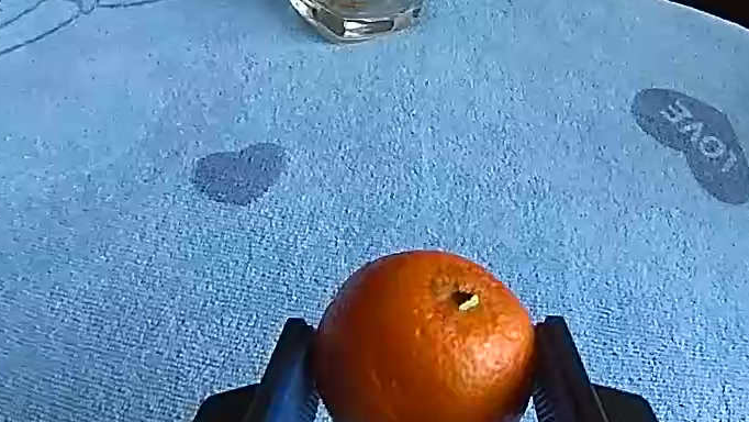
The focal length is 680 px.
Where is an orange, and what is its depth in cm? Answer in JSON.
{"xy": [422, 352], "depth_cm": 10.2}
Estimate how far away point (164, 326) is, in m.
0.18
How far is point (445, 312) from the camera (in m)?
0.11
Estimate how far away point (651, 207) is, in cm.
26.6
